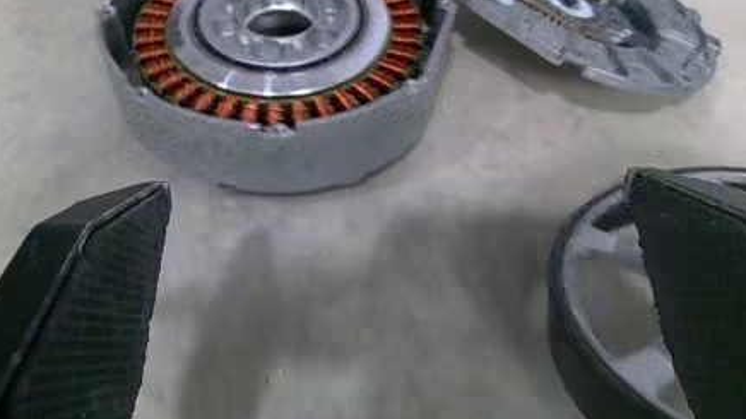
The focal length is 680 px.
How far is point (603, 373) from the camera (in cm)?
12.0
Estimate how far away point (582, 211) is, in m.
0.154
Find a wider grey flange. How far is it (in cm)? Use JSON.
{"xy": [329, 151], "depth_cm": 16.0}
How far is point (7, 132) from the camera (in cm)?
18.2
